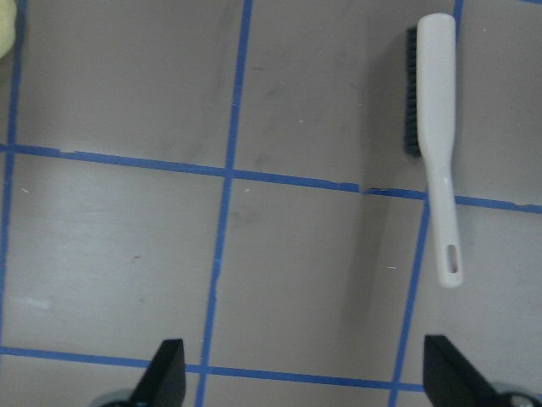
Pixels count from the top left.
The spot at (351, 27) is less than 770 millimetres from camera, true?
yes
How far from the camera would you say the spot at (141, 226) is? Measure in millimeters. Answer in a sentence.
Looking through the camera, the spot at (141, 226) is about 450 millimetres away.
How far back from the lens is the spot at (435, 192)? Measure in millimeters. Answer in a sentence.
From the lens, the spot at (435, 192) is about 396 millimetres away.
Looking at this photo, what's the depth of the spot at (174, 81)? Measure in millimeters. Answer in a sentence.
The depth at the spot at (174, 81) is 434 millimetres.
Depth to the spot at (206, 121), please. Measure in millimeters. Answer in a sentence.
The spot at (206, 121) appears at a camera distance of 440 millimetres.
how far is it the spot at (351, 27) to the spot at (435, 192)
Measure in millimeters. Answer in a sentence.
The distance of the spot at (351, 27) from the spot at (435, 192) is about 205 millimetres.
